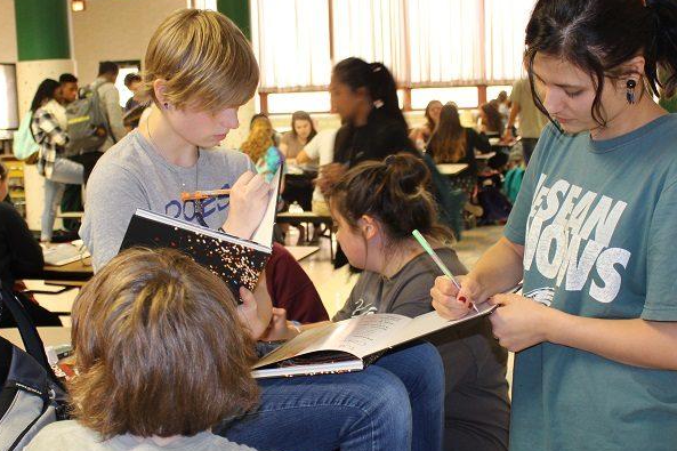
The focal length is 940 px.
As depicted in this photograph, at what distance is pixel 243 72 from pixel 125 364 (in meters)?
0.84

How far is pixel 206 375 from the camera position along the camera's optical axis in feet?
3.83

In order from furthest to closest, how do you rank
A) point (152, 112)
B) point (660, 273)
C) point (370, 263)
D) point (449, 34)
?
point (449, 34)
point (370, 263)
point (152, 112)
point (660, 273)

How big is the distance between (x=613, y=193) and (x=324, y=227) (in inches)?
318

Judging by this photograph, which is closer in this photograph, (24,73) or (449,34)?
(24,73)

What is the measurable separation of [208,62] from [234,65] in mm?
53

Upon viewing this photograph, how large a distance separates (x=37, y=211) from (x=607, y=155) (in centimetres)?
934

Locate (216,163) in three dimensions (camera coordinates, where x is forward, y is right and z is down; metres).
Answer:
(2.09, -0.27, -0.14)

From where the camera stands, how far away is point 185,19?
1.85 m

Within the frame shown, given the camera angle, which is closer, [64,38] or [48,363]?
[48,363]

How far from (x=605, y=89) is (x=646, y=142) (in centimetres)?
10

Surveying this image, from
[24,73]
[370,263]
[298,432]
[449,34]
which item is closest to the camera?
[298,432]

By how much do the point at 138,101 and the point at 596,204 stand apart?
3.30 ft

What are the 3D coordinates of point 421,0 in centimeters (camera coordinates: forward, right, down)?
(1700, 150, -404)

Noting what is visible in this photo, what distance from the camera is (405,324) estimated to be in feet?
5.55

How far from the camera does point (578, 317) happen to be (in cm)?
141

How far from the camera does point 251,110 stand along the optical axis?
50.5 feet

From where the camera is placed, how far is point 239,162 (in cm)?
217

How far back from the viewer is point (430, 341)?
2147 mm

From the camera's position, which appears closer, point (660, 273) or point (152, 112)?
point (660, 273)

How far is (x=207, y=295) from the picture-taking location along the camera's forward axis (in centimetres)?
120

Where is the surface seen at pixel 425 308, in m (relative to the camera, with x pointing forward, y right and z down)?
(2.24, 0.21, 0.20)

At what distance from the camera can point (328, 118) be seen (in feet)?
54.3
